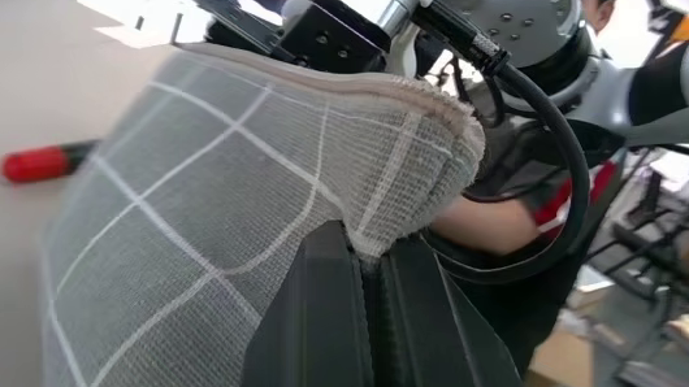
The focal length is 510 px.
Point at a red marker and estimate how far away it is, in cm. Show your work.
Position in the image: (44, 162)
Edge pixels: (47, 147), (52, 178)
Apparent span = sqrt((52 - 47)**2 + (178 - 147)**2) = 31 px
Actual span ~ 1.9 cm
Distance = focal length * actual span / apparent span = 510 * 1.9 / 31 = 31.3 cm
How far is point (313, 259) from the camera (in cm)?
7.4
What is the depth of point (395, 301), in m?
0.07
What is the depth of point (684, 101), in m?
0.30
